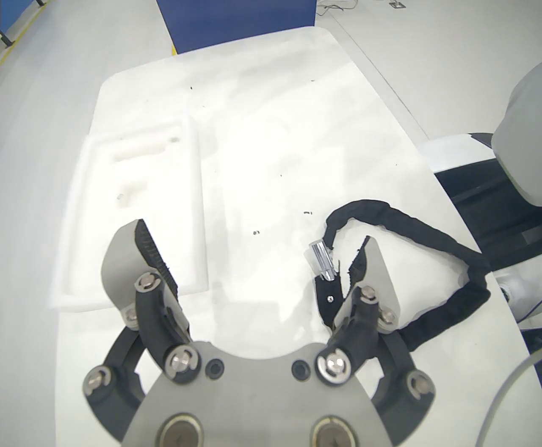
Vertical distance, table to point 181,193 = 2.9 centimetres
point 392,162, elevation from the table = 0.0 centimetres
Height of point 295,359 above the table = 19.8 centimetres
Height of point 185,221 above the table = 3.2 centimetres
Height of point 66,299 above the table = 3.3 centimetres
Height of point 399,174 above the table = 0.0 centimetres
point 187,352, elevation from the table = 20.1 centimetres
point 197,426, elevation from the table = 20.9 centimetres
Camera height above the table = 27.1 centimetres
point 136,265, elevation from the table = 18.8 centimetres
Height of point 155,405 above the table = 20.8 centimetres
